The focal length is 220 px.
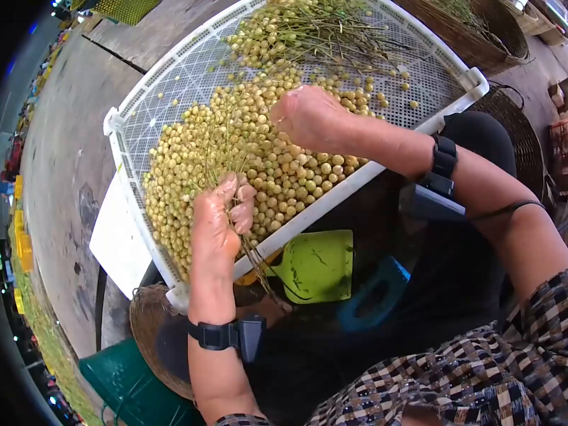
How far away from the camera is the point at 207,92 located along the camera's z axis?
1.404 feet

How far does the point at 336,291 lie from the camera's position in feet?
2.18

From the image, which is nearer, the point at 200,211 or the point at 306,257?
the point at 200,211

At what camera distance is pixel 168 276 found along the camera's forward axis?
0.40 meters

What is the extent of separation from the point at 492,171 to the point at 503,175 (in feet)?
0.06

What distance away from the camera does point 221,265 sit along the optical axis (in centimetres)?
25.0

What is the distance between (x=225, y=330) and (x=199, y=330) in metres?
0.04

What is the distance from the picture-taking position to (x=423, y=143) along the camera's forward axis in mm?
177

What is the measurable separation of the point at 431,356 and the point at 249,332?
21.7 centimetres

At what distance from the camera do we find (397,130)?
0.19 metres

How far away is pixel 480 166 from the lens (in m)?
0.15

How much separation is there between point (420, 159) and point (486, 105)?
2.343 feet

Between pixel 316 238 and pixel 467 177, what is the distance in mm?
545

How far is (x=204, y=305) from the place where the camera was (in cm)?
23.6

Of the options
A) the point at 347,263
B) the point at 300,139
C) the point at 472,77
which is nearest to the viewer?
the point at 300,139

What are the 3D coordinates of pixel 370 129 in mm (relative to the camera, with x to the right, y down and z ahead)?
(84, -85, 195)

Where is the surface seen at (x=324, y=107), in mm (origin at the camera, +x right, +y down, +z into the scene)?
(41, -114, 212)

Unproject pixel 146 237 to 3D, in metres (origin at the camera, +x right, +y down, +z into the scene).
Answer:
(-0.305, 0.052, 0.408)

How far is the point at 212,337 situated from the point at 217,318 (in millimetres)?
27

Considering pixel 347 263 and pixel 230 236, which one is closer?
pixel 230 236

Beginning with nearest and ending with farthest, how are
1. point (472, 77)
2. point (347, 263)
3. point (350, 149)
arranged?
point (350, 149), point (472, 77), point (347, 263)

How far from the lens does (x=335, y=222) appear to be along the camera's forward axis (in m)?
0.66
